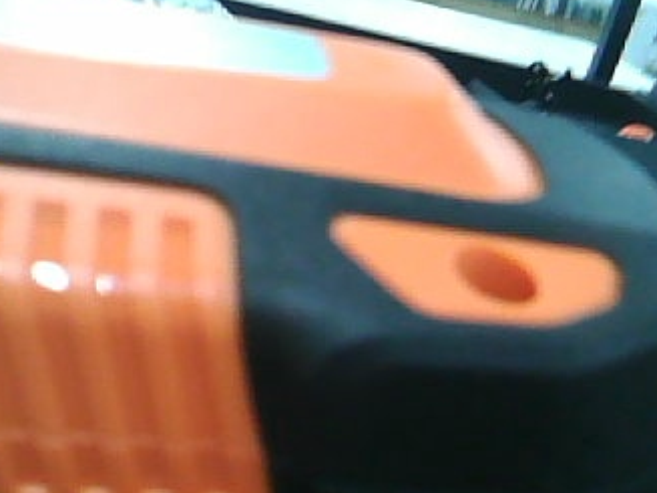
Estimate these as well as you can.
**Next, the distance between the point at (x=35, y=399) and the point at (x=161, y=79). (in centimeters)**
3

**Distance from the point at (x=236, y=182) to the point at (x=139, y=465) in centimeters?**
2

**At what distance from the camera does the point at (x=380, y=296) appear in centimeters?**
6

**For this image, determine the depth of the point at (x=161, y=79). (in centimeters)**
8

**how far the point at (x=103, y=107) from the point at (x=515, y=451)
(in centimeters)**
4

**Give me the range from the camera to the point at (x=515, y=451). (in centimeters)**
6

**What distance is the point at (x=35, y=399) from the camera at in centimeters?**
6

